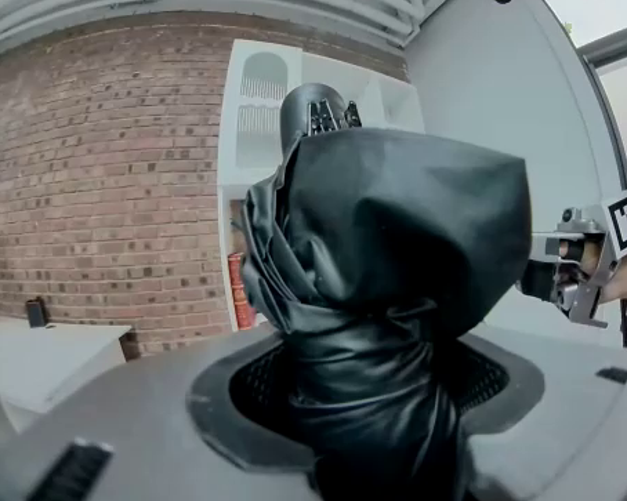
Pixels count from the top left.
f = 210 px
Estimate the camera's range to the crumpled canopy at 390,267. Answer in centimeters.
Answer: From where the picture was taken, the crumpled canopy at 390,267 is about 7 centimetres away.
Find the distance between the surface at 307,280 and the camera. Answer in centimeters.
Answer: Judging by eye, the surface at 307,280 is 8 centimetres from the camera.
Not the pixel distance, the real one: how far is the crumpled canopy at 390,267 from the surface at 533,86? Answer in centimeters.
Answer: The direct distance between the crumpled canopy at 390,267 and the surface at 533,86 works out to 146 centimetres.
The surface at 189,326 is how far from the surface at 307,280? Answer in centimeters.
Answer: The segment joining the surface at 307,280 and the surface at 189,326 has a length of 113 centimetres.
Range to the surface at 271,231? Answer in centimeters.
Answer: Relative to the camera, the surface at 271,231 sits at a depth of 9 centimetres.
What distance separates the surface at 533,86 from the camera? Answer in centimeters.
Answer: The camera's distance to the surface at 533,86 comes out to 49 centimetres.
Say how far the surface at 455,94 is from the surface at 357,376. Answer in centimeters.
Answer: A straight line from the surface at 455,94 to the surface at 357,376 would be 167 centimetres long.
